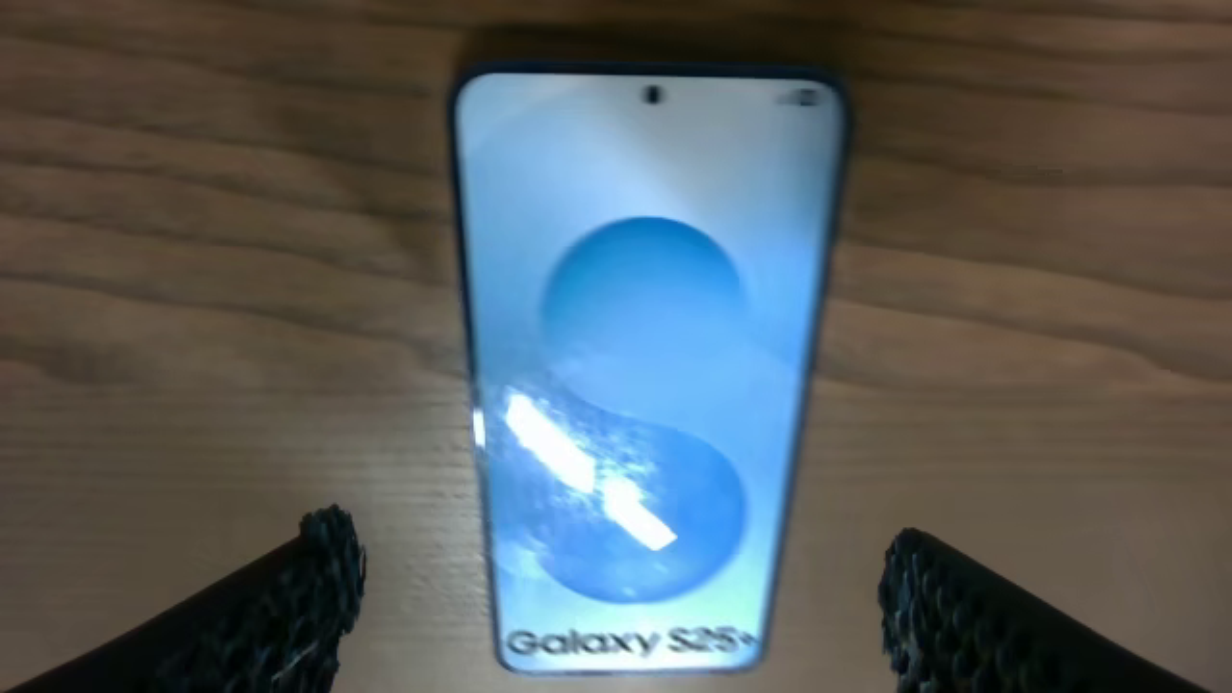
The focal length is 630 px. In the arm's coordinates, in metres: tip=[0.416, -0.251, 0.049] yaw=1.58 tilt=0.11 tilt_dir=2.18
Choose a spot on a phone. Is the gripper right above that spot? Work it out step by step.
Phone: pixel (645, 366)
Where the gripper would land: (596, 413)
Offset right in the picture ≈ 0.011 m
Offset up in the picture ≈ 0.012 m
Picture right, in the arm's axes = (cos(yaw), sin(yaw)) = (cos(1.58), sin(1.58)) = (-0.009, 1.000)
Picture up, in the arm's axes = (-sin(yaw), cos(yaw)) = (-1.000, -0.009)
Move = offset right · picture right + offset up · picture up = 0.011 · (-0.009, 1.000) + 0.012 · (-1.000, -0.009) = (-0.012, 0.011) m
New position = tip + move = (0.416, -0.251) + (-0.012, 0.011) = (0.404, -0.240) m
Length of the move = √((-0.012)² + 0.011²) = 0.016 m
Lined up (within 0.02 m)? 0.016 < 0.02, so yes
